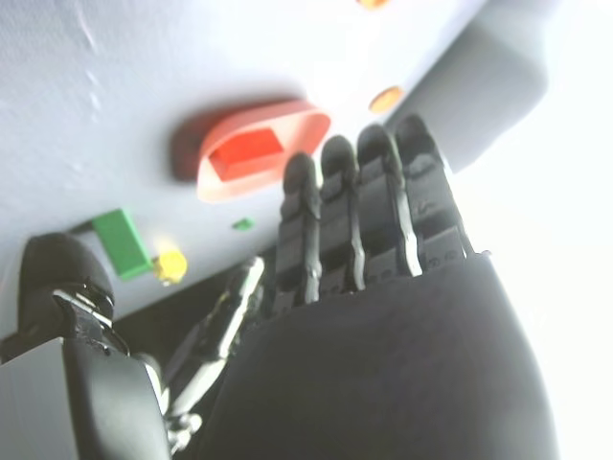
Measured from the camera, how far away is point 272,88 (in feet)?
0.795

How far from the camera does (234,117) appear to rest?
0.786ft

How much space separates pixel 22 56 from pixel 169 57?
0.064 m

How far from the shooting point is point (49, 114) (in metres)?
0.164

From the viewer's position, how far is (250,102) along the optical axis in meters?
0.244

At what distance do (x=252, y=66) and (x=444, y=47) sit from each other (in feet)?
0.733

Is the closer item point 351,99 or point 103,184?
point 103,184

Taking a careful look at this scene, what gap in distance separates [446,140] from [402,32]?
0.587 feet

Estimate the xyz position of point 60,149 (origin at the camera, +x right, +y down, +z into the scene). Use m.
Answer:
(-0.163, -0.058, 0.190)

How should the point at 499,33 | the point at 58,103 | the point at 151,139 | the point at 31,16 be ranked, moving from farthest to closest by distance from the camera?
the point at 499,33 > the point at 151,139 > the point at 58,103 > the point at 31,16

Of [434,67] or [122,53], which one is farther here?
[434,67]

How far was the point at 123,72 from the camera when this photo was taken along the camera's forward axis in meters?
0.165

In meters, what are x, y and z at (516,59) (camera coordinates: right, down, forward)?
(0.183, -0.179, 0.302)

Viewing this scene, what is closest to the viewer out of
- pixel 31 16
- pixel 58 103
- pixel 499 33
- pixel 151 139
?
pixel 31 16

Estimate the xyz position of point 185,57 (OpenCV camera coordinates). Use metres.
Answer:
(-0.081, -0.105, 0.177)

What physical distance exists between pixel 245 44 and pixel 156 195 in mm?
174

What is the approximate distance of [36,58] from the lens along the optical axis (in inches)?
5.33

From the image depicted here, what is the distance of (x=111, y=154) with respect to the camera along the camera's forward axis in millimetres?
218

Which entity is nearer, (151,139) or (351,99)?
(151,139)

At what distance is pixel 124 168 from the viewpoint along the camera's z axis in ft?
0.782

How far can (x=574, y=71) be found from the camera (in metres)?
0.290

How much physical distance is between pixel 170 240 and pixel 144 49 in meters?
0.304

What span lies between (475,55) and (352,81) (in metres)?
0.140
